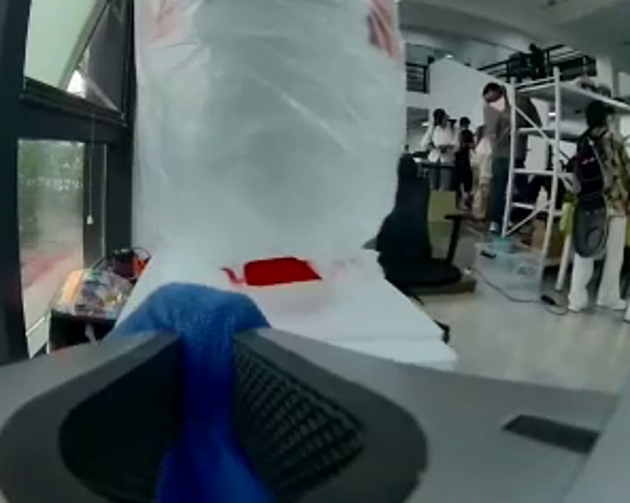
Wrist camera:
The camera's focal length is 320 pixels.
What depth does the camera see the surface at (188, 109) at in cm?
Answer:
16.7 centimetres
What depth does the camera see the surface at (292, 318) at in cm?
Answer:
27.7 centimetres
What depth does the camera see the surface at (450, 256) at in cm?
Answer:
193.4 centimetres
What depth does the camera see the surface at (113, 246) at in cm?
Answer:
129.1 centimetres
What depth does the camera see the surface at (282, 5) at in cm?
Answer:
16.0 centimetres
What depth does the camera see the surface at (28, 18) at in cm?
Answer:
33.3 centimetres
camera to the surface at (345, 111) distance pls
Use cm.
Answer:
19.6 centimetres
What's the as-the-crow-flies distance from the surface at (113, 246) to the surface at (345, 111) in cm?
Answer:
144.0 centimetres
